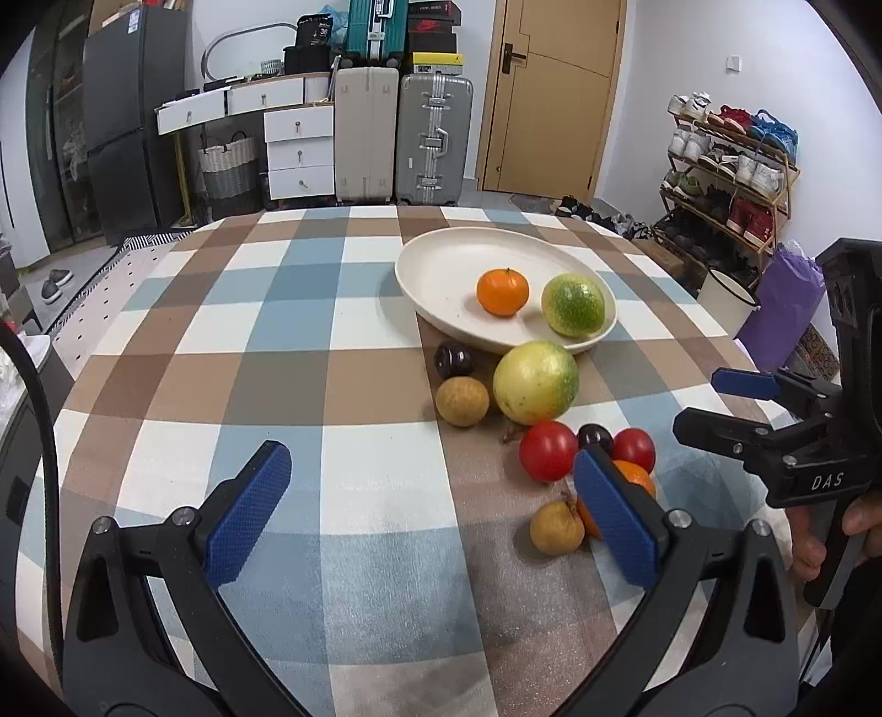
Prompt: I need to know which is nearer the camera, the cream plate near (439, 267) or the green-yellow round fruit near (537, 376).
Response: The green-yellow round fruit.

Prompt: To grasp the small brown fruit near (461, 399), what opening width is needed? Write numbers in words.
Response: Three centimetres.

Prompt: How much is the width of the green-yellow round fruit near (537, 376)? Write numbers in words.
Response: Six centimetres.

Prompt: Check which of the dark fruit near (455, 359) and the small brown fruit near (461, 399) is farther from the camera.
Response: The dark fruit.

